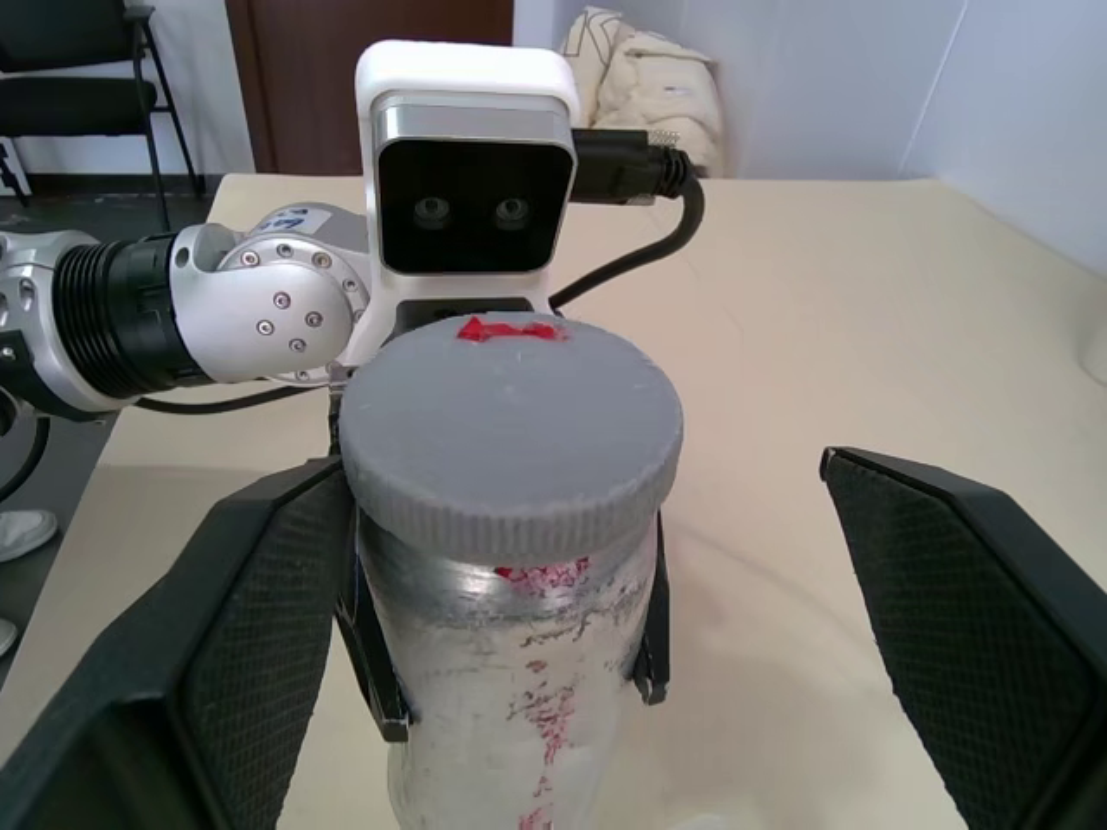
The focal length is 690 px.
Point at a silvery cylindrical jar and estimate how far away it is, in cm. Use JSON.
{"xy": [512, 440], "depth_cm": 8.5}
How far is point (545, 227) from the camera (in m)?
0.154
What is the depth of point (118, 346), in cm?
22.5
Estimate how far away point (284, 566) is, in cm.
7.4
